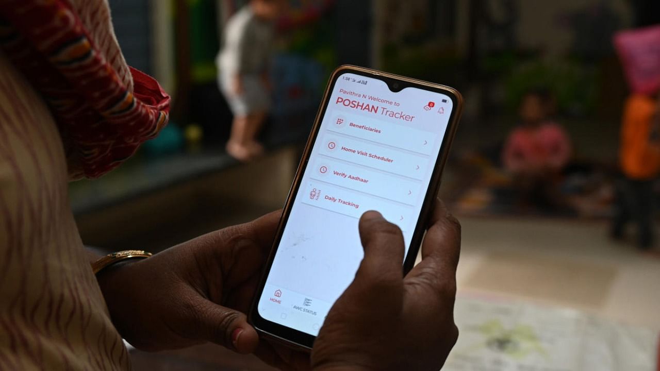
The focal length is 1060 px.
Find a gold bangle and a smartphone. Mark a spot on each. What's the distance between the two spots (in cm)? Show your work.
Gold bangle: at (117, 258), depth ≈ 63.1 cm
Smartphone: at (350, 182), depth ≈ 62.8 cm
Offset across the image ≈ 14.6 cm
Depth offset = 63.1 - 62.8 = 0.3 cm
Total distance = √(offset across the image² + depth offset²) = √(14.6² + 0.3²) = 14.6 cm
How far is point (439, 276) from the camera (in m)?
0.548
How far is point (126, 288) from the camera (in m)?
0.620
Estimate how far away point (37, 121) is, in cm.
47.5
